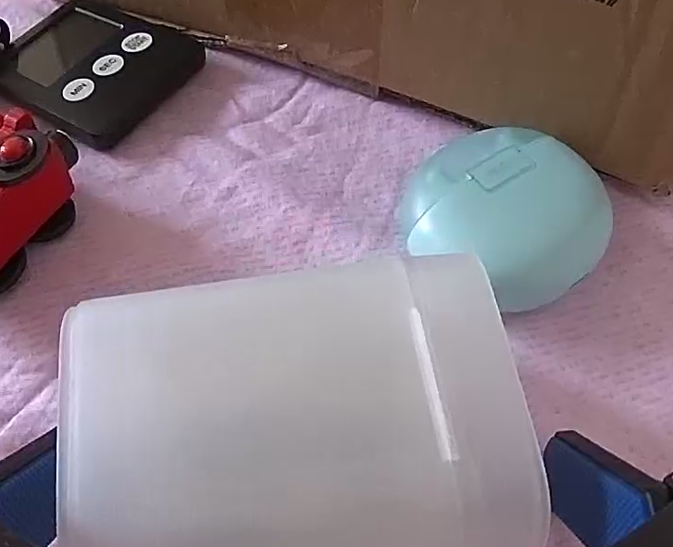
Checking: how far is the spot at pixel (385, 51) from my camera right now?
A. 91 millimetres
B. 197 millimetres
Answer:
B
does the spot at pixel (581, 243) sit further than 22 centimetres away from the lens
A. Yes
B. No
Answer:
B
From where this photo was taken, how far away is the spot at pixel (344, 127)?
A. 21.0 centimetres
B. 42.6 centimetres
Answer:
A
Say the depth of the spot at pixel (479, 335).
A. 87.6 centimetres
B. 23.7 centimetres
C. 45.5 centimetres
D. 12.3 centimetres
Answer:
D
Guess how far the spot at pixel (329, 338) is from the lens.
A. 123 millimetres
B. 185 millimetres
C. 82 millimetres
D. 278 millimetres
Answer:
A
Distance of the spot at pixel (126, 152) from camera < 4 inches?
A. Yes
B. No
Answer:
B
